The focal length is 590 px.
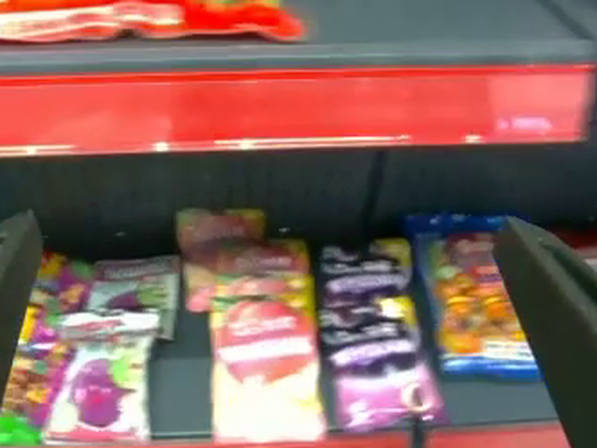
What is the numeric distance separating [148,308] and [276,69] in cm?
42.2

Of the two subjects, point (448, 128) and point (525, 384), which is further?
point (525, 384)

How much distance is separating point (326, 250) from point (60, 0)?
51.3 centimetres

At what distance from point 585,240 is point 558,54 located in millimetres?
555

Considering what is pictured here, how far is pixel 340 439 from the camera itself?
0.605m

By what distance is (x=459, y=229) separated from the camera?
2.575 ft

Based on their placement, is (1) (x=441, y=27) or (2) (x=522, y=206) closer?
(1) (x=441, y=27)

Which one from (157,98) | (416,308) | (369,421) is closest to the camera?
(157,98)

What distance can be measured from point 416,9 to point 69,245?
0.564 metres

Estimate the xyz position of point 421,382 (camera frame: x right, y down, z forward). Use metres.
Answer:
(0.129, 0.170, 0.641)

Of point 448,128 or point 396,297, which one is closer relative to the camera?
point 448,128

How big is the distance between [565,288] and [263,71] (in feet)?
0.749

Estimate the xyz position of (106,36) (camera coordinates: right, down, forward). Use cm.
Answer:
(-10.3, -10.0, 31.4)

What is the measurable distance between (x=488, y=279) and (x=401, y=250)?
0.107 m

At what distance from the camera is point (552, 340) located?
11.0 centimetres

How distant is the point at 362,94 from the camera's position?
12.52 inches

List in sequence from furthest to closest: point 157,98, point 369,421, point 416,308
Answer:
point 416,308, point 369,421, point 157,98

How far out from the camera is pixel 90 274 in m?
0.723

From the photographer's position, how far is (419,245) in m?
0.760

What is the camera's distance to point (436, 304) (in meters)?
0.698

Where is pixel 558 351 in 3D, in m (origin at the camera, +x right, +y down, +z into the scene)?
(0.045, 0.023, 0.108)

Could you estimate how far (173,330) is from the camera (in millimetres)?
672

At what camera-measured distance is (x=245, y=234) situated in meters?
0.774
